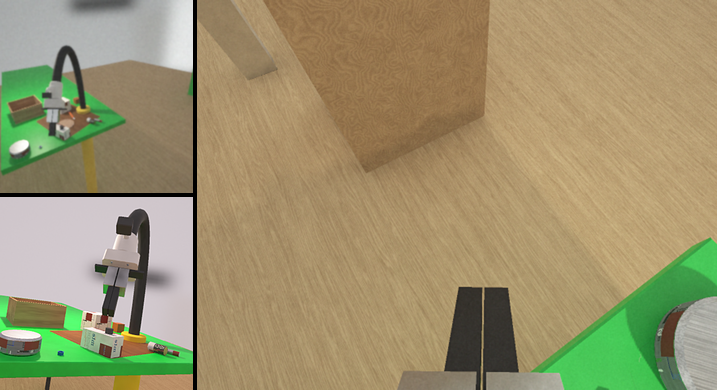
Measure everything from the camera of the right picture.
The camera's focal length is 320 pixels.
shallower of the point at (x=665, y=143) and the point at (x=577, y=62) ... the point at (x=665, y=143)
the point at (x=521, y=79) distance from lens ... 1.61 m
depth reading for the point at (x=632, y=298) ... 0.25 m
the point at (x=410, y=265) depth from viewpoint ... 1.22 m
estimated depth of the point at (x=225, y=263) ... 1.26 m
the point at (x=225, y=263) ↔ the point at (x=521, y=79) distance ... 1.49 m
camera depth of the point at (x=665, y=185) ... 1.31 m
